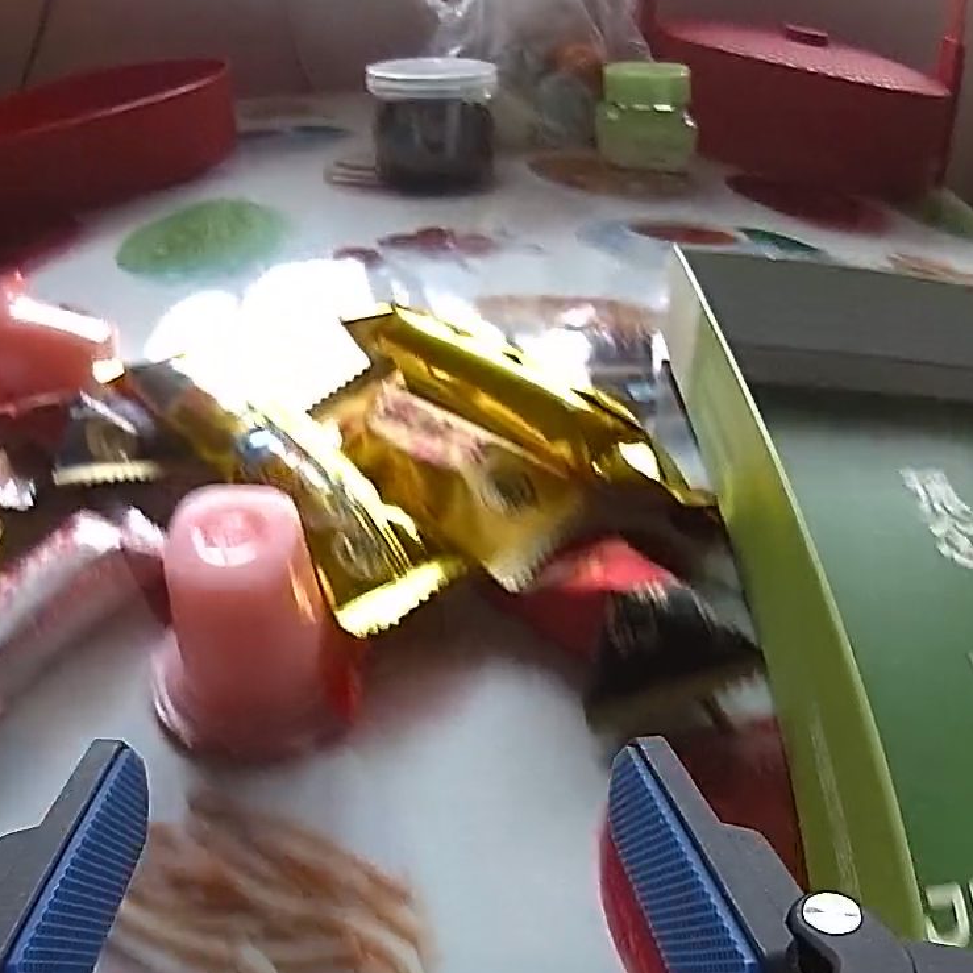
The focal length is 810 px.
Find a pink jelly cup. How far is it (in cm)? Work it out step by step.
Pixel: (246, 661)
Opposite edges: (247, 486), (247, 757)
Size in the image = 757 - 486 = 271 px
Physical size ≈ 5.5 cm
Depth = focal length * physical size / size in the image = 810 * 5.5 / 271 = 16.4 cm
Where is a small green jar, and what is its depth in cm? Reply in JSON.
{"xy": [641, 120], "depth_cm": 37.4}
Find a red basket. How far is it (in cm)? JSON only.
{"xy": [94, 137], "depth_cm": 38.4}
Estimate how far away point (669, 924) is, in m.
0.09
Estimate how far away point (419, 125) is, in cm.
38.2
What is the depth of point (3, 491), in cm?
20.5
